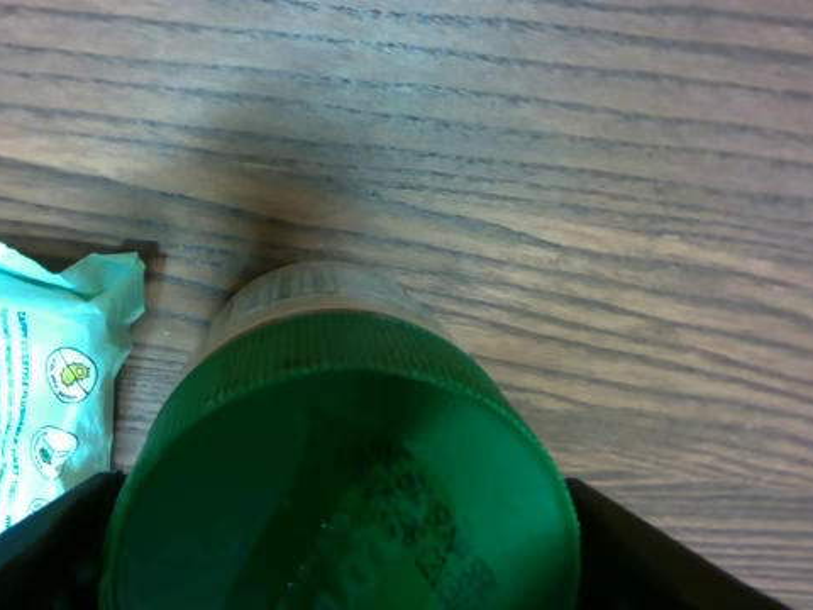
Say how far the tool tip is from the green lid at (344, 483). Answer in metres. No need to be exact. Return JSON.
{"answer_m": 0.03}

